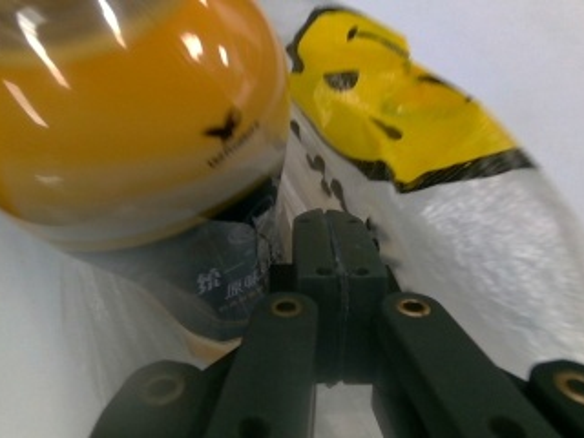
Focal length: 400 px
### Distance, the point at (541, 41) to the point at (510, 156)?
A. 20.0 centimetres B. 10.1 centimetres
B

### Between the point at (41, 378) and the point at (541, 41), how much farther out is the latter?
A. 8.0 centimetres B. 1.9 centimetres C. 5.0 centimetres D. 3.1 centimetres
A

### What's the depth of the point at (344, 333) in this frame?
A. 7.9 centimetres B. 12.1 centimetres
A

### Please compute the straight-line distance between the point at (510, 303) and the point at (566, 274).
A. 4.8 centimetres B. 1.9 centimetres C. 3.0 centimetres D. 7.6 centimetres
C

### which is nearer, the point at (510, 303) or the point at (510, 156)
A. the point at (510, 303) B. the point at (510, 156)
A

